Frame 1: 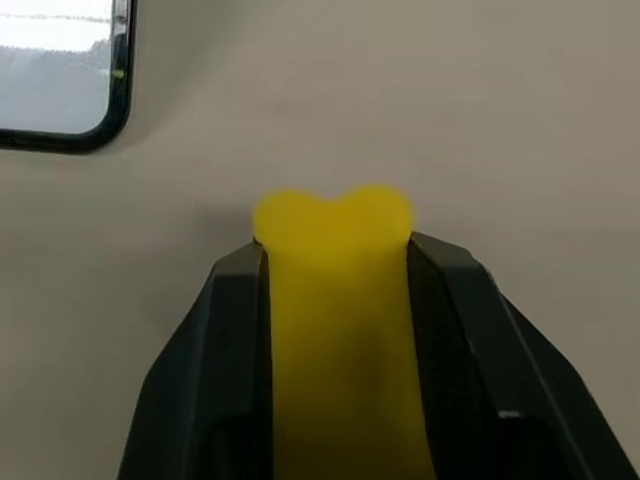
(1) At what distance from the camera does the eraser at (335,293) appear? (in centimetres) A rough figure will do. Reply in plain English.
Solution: The camera's distance to the eraser at (335,293) comes out to 9 centimeters.
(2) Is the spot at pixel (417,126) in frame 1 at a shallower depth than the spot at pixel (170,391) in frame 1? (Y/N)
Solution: N
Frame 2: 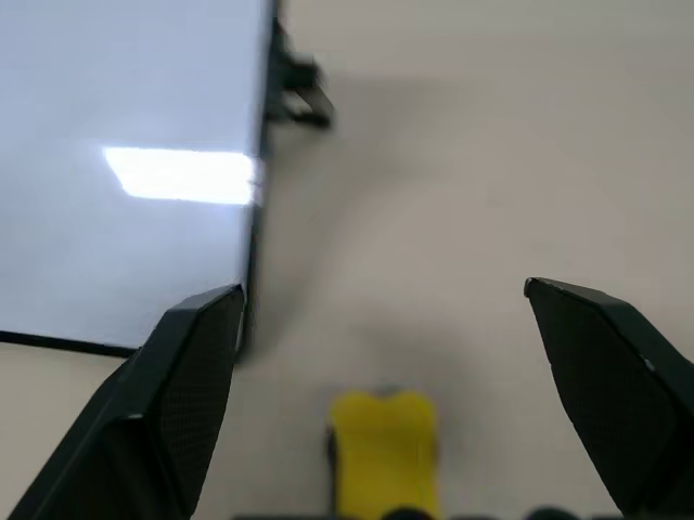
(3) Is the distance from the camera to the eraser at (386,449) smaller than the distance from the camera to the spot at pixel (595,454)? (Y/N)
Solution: N
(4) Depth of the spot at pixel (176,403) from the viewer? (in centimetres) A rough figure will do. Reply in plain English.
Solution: The scene depth at the spot at pixel (176,403) is 7 centimeters.
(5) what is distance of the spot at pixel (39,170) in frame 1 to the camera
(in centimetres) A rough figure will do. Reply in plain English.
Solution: The z-distance from the camera to the spot at pixel (39,170) in frame 1 is 10 centimeters.
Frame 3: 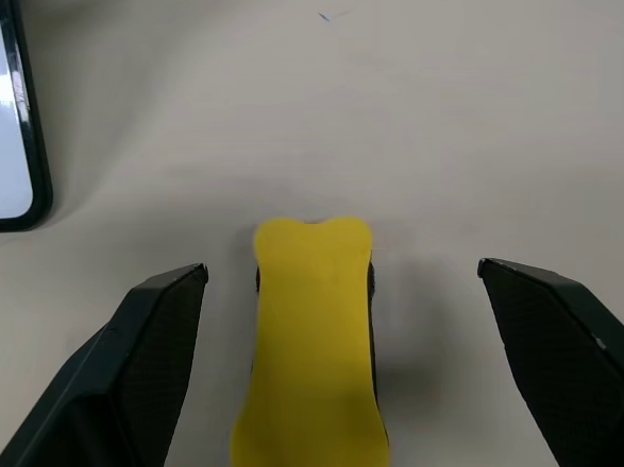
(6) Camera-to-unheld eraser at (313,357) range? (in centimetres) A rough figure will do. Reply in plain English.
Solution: The unheld eraser at (313,357) appears at a camera distance of 10 centimeters.
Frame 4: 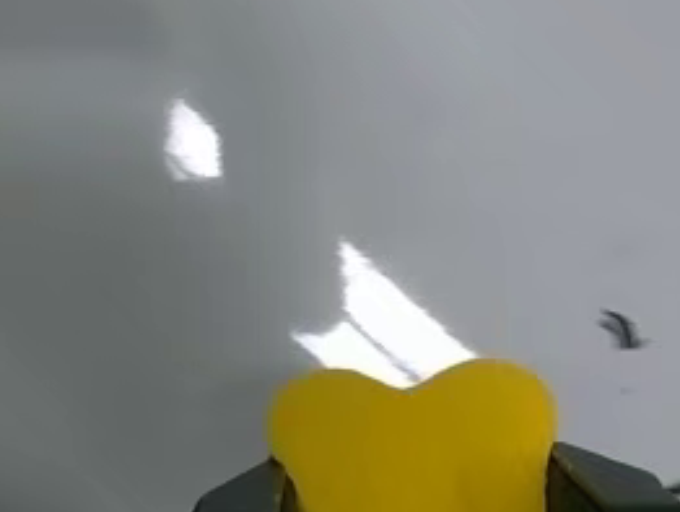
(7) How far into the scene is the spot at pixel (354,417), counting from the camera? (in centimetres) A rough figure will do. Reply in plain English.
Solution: Measured from the camera, the spot at pixel (354,417) is 10 centimeters away.
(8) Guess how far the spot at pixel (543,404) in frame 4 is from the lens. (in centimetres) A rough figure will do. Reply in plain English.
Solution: The camera is separated from the spot at pixel (543,404) in frame 4 by 10 centimeters.
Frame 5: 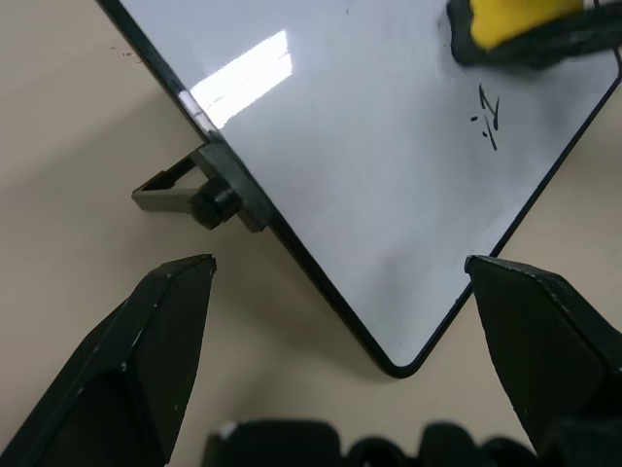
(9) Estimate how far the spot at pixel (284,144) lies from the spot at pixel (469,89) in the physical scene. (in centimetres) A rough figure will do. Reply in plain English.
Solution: The 3D distance between the spot at pixel (469,89) and the spot at pixel (284,144) comes to 9 centimeters.
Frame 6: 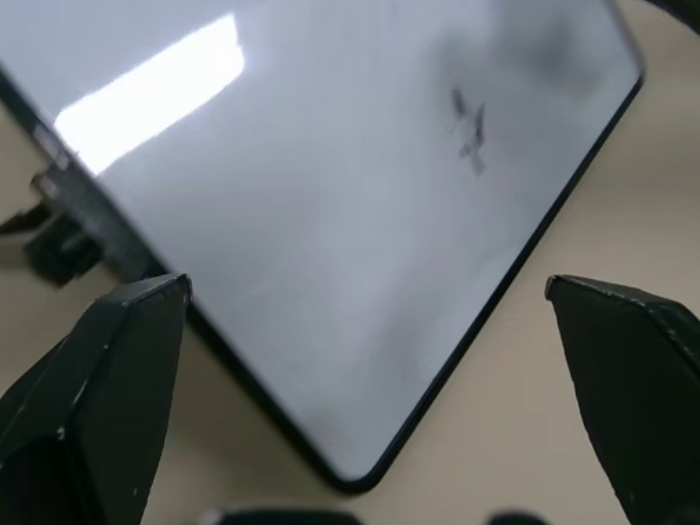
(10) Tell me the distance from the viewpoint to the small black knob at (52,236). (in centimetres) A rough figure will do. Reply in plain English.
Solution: The image puts the small black knob at (52,236) at a depth of 13 centimeters.
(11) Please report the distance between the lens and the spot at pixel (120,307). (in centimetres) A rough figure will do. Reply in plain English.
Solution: The spot at pixel (120,307) sits 7 centimeters from the camera.
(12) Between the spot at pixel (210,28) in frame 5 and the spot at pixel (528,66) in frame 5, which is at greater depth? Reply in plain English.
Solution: Of the pair the spot at pixel (210,28) in frame 5 and the spot at pixel (528,66) in frame 5, the one farther out is the spot at pixel (528,66) in frame 5.
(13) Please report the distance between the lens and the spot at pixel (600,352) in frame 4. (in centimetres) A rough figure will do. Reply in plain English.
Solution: The z-distance from the camera to the spot at pixel (600,352) in frame 4 is 13 centimeters.
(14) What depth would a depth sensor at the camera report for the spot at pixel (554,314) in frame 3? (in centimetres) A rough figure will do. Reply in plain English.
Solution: Seen from the camera, the spot at pixel (554,314) in frame 3 lies at a depth of 8 centimeters.
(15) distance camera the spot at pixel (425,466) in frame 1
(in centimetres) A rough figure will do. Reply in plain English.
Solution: The image puts the spot at pixel (425,466) in frame 1 at a depth of 9 centimeters.
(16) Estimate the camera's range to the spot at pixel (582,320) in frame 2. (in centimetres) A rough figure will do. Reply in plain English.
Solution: The camera is separated from the spot at pixel (582,320) in frame 2 by 8 centimeters.
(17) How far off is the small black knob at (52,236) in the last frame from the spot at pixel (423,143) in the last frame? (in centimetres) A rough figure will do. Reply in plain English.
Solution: The Euclidean distance from the spot at pixel (423,143) in the last frame to the small black knob at (52,236) in the last frame measures 12 centimeters.
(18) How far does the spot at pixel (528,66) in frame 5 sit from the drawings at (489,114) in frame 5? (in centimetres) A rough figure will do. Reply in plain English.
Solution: distance from the drawings at (489,114) in frame 5 to the spot at pixel (528,66) in frame 5 is roughly 4 centimeters
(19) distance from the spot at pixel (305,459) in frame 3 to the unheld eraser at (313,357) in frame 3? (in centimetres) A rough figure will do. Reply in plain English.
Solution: The estimated distance from the unheld eraser at (313,357) in frame 3 to the spot at pixel (305,459) in frame 3 is 2 centimeters.
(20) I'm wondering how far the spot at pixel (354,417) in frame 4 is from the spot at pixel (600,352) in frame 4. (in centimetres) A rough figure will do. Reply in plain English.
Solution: The distance from the spot at pixel (600,352) in frame 4 to the spot at pixel (354,417) in frame 4 is 5 centimeters.
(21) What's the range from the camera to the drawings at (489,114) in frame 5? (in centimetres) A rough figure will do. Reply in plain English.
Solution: Looking through the camera, the drawings at (489,114) in frame 5 is about 16 centimeters away.
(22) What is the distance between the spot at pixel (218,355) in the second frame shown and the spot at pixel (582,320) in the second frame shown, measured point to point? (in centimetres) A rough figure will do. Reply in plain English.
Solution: Going straight from the spot at pixel (218,355) in the second frame shown to the spot at pixel (582,320) in the second frame shown covers 7 centimeters.
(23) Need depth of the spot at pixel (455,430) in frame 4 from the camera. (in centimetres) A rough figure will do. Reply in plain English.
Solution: The estimated depth of the spot at pixel (455,430) in frame 4 from the camera is 10 centimeters.
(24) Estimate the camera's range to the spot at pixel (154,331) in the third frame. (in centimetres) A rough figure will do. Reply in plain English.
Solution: The spot at pixel (154,331) in the third frame appears at a camera distance of 7 centimeters.
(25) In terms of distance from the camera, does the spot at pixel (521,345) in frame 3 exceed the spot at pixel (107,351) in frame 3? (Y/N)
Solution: Y
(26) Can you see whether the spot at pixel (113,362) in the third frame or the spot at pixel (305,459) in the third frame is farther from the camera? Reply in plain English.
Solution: Of the pair the spot at pixel (113,362) in the third frame and the spot at pixel (305,459) in the third frame, the one farther out is the spot at pixel (305,459) in the third frame.
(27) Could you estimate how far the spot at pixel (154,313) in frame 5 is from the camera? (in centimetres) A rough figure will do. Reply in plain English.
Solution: From the look of it, the spot at pixel (154,313) in frame 5 is 7 centimeters from the camera.
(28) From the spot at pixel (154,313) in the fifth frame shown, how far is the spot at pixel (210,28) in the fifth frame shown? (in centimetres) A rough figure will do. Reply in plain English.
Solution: The Euclidean distance from the spot at pixel (154,313) in the fifth frame shown to the spot at pixel (210,28) in the fifth frame shown measures 8 centimeters.
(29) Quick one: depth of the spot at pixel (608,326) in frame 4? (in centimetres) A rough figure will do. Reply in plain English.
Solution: The spot at pixel (608,326) in frame 4 appears at a camera distance of 13 centimeters.
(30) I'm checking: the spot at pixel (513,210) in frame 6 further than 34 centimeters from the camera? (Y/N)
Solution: N
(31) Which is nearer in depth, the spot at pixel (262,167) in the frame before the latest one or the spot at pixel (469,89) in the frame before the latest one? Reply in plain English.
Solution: In the depth comparison of the spot at pixel (262,167) in the frame before the latest one and the spot at pixel (469,89) in the frame before the latest one, the closer one is the spot at pixel (262,167) in the frame before the latest one.
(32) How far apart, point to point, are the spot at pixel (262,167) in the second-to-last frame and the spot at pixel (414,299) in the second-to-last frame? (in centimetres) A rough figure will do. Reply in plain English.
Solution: Measured point to point, the spot at pixel (262,167) in the second-to-last frame and the spot at pixel (414,299) in the second-to-last frame are 7 centimeters apart.
